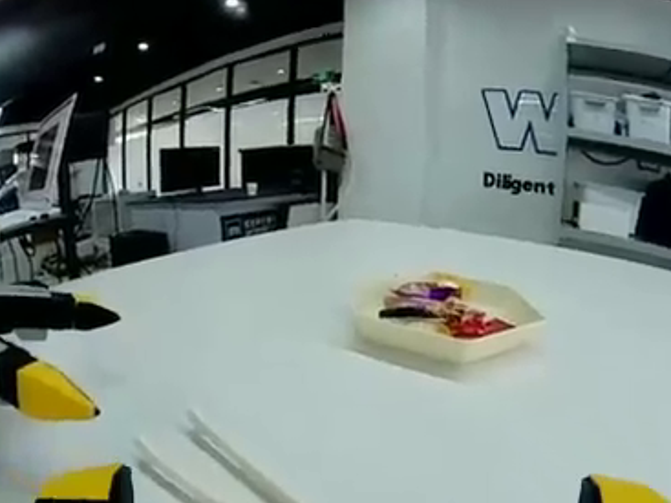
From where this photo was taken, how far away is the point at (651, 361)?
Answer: Its depth is about 12.1 in.
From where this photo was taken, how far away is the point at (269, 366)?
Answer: Its depth is about 12.7 in.
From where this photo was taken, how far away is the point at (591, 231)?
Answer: Its depth is about 69.6 in.
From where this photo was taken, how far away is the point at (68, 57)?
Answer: Its depth is about 133.1 in.
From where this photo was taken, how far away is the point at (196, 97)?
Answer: Its depth is about 174.1 in.
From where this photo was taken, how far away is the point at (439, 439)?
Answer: Its depth is about 8.8 in.
